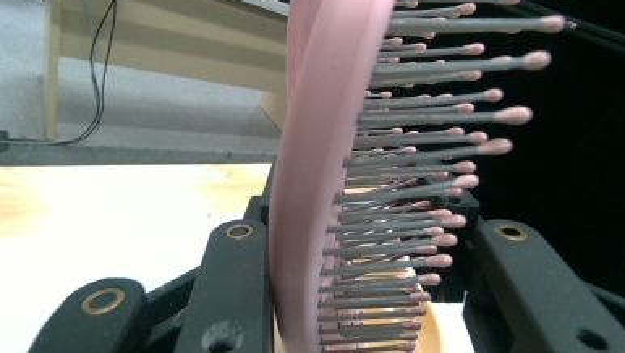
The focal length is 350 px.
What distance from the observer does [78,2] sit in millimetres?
1111

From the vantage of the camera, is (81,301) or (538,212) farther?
(538,212)

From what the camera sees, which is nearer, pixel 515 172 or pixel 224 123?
pixel 515 172

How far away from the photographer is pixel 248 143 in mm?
1840

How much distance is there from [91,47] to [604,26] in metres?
1.534

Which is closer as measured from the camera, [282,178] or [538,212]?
[282,178]

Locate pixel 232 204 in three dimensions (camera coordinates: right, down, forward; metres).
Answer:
(-0.079, 0.028, 0.350)

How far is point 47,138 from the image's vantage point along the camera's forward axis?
4.370ft

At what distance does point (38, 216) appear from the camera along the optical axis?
257mm

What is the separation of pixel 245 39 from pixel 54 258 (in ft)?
4.534

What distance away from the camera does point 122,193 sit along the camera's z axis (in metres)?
0.313

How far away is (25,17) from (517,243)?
2868 mm

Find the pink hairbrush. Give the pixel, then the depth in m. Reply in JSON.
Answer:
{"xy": [314, 180], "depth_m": 0.059}

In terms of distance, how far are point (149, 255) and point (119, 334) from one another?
225mm

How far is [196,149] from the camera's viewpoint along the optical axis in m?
1.622

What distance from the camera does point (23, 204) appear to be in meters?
0.265

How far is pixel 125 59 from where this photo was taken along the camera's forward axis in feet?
4.182

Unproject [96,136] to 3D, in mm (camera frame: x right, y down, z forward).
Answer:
(-880, -162, 1434)
